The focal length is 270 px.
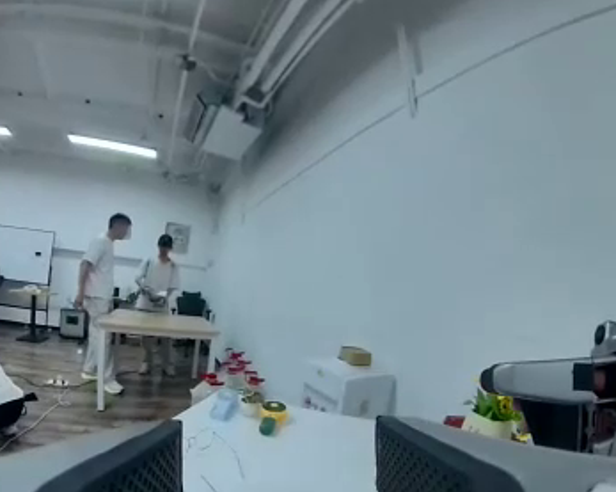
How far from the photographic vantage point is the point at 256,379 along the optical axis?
1.782 m

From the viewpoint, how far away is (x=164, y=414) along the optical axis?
1.863 meters

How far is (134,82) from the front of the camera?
293.8 cm

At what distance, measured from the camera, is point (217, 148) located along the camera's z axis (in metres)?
3.459

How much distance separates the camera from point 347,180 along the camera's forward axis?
1747 millimetres

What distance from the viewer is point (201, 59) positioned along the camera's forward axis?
2602 mm

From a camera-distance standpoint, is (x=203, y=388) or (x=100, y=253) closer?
(x=203, y=388)

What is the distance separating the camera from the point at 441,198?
111.5 cm

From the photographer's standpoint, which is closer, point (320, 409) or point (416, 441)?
point (416, 441)

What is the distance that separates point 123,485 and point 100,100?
4.863 meters

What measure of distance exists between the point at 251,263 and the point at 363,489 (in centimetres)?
274.3

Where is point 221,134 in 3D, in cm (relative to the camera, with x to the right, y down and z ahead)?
(-104.5, -140.1, 314.5)

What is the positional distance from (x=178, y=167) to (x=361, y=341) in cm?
490.1

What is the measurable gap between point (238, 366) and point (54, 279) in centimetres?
431.1

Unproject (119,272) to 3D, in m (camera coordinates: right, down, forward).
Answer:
(-3.508, 0.416, 4.331)

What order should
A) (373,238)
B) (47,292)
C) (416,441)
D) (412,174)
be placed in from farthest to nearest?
(47,292) → (373,238) → (412,174) → (416,441)

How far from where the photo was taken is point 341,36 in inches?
85.62

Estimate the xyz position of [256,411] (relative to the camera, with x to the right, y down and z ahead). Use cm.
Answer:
(-14.4, 47.2, 67.0)

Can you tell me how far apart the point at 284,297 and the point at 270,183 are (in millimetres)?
1383

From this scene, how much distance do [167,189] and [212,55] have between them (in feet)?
10.317

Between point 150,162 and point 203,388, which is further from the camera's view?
point 150,162

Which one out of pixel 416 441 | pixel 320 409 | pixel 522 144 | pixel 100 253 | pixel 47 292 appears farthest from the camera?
pixel 47 292

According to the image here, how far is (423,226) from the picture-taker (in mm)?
1167
